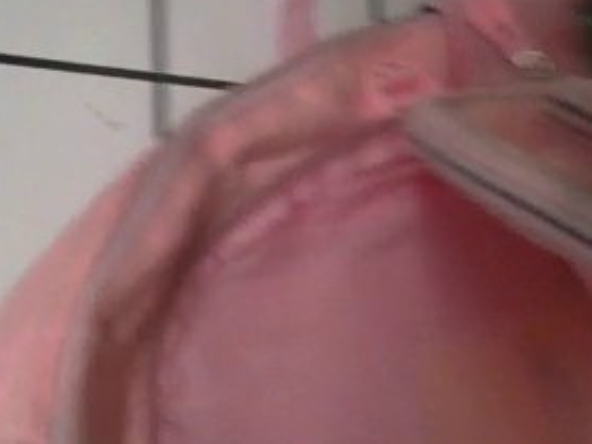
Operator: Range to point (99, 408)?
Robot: It's about 22.6 cm away.
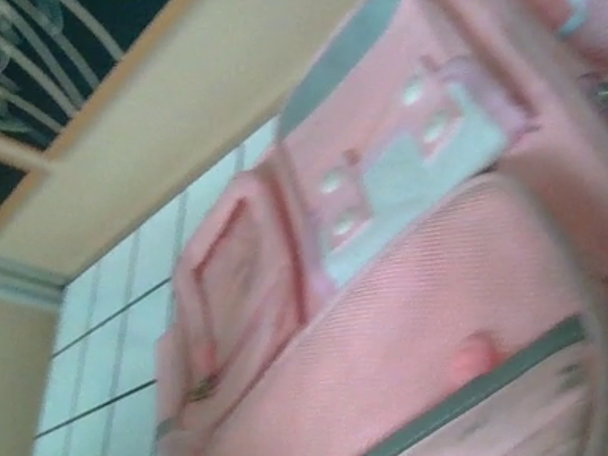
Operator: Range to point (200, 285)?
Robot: It's about 39.9 cm away.
